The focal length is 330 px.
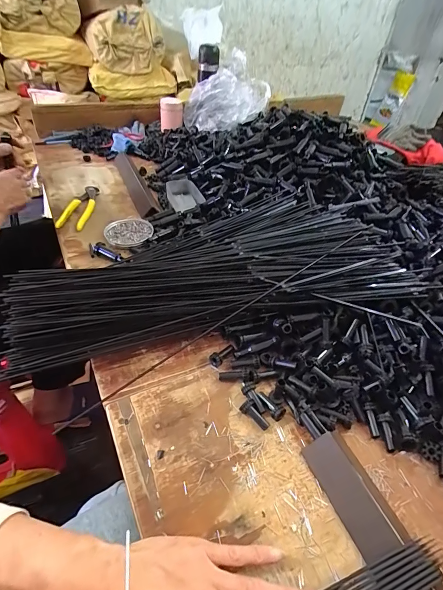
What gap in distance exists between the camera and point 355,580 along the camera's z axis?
0.275 metres

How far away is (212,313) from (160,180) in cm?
48.9

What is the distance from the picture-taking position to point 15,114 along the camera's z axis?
5.798ft

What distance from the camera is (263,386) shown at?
424mm

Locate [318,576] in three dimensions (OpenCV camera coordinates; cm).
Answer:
(8.4, 24.5, 29.1)

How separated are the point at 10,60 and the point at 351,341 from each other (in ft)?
6.914

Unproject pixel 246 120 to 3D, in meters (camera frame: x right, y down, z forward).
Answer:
(0.071, -0.488, 0.933)

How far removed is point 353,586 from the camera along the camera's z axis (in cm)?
27.2

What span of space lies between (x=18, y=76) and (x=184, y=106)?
1329 mm

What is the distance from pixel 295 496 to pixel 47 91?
6.855ft

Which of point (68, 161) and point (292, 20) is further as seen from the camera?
point (292, 20)

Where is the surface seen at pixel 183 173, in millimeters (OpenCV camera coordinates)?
(-91, -289, 797)

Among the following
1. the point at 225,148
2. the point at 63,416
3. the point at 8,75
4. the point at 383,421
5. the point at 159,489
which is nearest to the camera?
the point at 159,489

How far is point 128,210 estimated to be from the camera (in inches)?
28.65

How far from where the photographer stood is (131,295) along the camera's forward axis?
17.13 inches

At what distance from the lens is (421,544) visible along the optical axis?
0.283 metres

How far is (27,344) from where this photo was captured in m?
0.407

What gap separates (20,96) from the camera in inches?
71.18

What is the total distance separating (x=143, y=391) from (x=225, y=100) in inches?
33.74

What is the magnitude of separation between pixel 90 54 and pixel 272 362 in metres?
2.121

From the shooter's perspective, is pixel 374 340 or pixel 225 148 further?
pixel 225 148

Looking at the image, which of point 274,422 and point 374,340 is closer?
point 274,422

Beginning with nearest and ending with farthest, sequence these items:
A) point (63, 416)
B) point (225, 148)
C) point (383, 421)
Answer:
1. point (383, 421)
2. point (225, 148)
3. point (63, 416)
